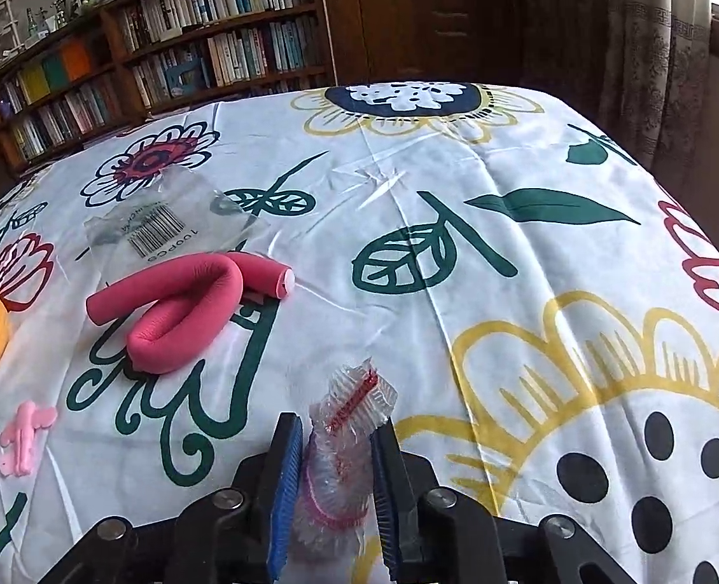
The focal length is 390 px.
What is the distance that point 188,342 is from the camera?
0.145 metres

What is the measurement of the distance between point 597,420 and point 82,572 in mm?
156

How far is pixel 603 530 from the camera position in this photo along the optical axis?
0.090 metres

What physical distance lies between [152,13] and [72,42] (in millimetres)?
401

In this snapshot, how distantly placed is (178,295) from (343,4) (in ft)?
5.216

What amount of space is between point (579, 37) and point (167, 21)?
4.887ft

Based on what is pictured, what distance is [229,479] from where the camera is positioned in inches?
4.57

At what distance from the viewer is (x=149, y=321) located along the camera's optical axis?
15.2 cm

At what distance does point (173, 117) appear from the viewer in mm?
405

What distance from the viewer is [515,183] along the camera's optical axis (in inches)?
8.91

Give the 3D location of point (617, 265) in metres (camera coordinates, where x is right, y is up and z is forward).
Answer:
(0.133, 0.016, 0.170)

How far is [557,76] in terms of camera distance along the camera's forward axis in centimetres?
116.4

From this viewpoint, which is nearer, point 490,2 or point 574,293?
point 574,293

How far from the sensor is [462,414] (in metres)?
0.127

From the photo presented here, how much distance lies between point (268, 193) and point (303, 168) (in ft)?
0.122

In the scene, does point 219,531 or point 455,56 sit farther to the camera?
point 455,56

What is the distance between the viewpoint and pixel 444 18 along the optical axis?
132.7 cm

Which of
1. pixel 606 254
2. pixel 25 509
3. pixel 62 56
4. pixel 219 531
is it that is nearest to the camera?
pixel 219 531

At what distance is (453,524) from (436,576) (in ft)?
0.038

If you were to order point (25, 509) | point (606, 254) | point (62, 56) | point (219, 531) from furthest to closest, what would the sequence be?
point (62, 56), point (606, 254), point (25, 509), point (219, 531)

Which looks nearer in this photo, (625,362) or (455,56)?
(625,362)

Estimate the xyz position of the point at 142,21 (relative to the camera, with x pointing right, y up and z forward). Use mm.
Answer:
(-815, 1081, 1080)

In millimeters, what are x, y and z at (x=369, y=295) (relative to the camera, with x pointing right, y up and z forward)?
(4, -2, 169)
